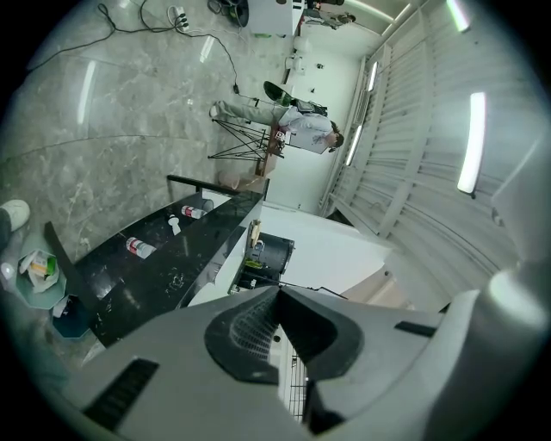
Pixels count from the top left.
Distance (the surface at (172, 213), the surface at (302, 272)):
2.352 m
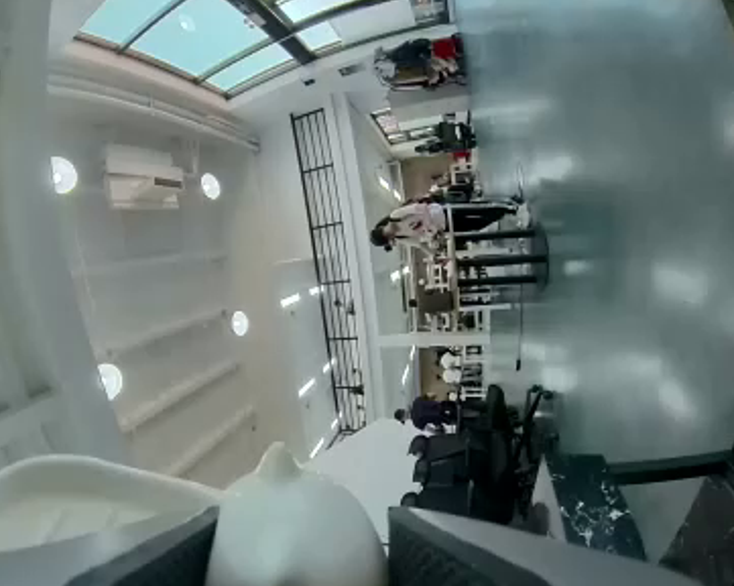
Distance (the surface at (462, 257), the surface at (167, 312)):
5.618 m
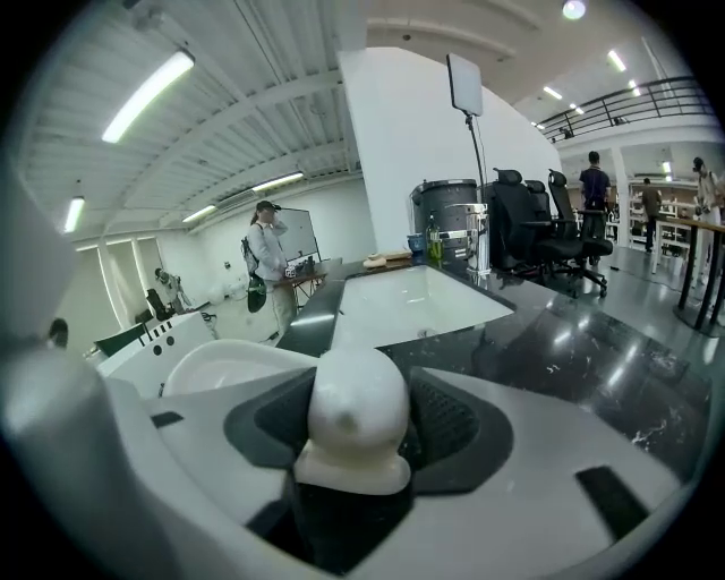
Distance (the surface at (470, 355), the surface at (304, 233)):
3.646 m
